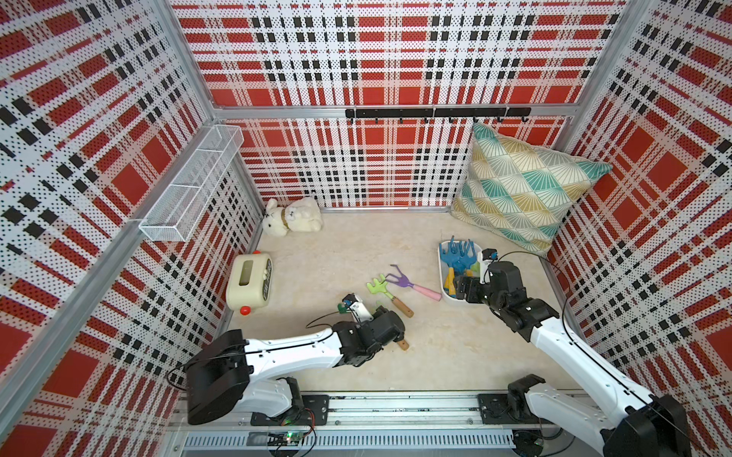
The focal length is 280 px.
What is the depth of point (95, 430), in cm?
54.9
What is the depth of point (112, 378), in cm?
58.5
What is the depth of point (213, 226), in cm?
94.2
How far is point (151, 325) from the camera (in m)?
0.684
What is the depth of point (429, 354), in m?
0.853
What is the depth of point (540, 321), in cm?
54.9
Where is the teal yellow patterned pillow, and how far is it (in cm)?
(516, 192), 93.6 cm
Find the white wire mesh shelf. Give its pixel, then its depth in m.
(173, 216), 0.699 m
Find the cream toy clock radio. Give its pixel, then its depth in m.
(249, 280), 0.900 m
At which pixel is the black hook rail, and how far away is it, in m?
(499, 112), 0.906 m
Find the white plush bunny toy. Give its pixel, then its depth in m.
(304, 214), 1.067 m
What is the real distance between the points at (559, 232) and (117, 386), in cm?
135.7
